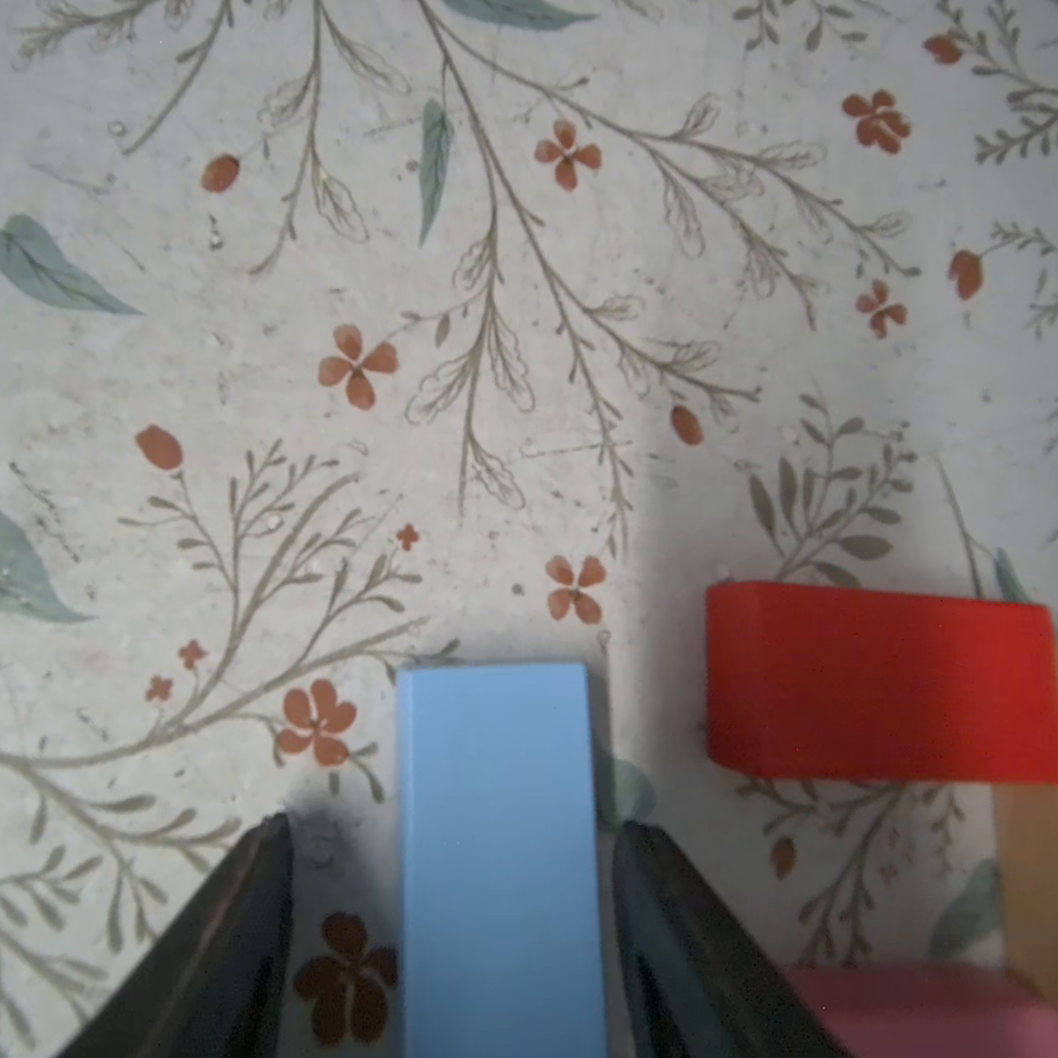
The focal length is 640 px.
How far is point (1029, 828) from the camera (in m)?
0.116
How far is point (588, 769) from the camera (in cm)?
9.2
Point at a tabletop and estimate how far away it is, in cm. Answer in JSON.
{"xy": [170, 333], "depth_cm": 11.0}
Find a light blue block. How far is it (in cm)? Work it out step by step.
Position in the image: (498, 925)
Opposite edges: (401, 870), (598, 869)
Size in the image = sqrt((598 - 401)^2 + (870 - 869)^2) = 197 px
Actual size: about 2.8 cm
Depth = focal length * actual size / size in the image = 640 * 2.8 / 197 = 9.1 cm
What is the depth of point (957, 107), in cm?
15.4
